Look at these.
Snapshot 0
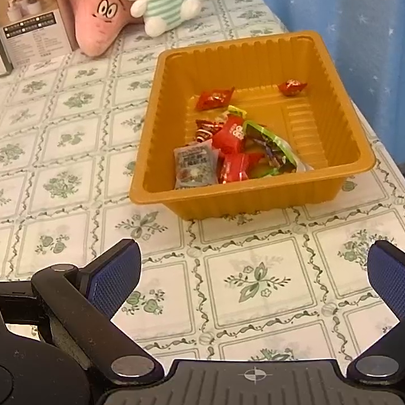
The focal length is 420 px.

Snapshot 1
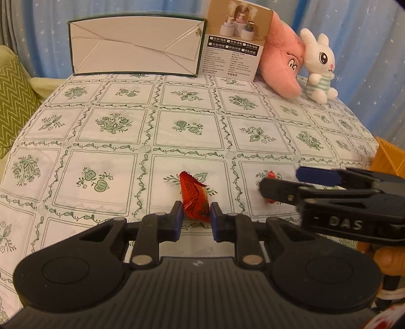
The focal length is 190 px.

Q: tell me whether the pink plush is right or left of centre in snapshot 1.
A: right
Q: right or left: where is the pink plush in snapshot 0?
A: left
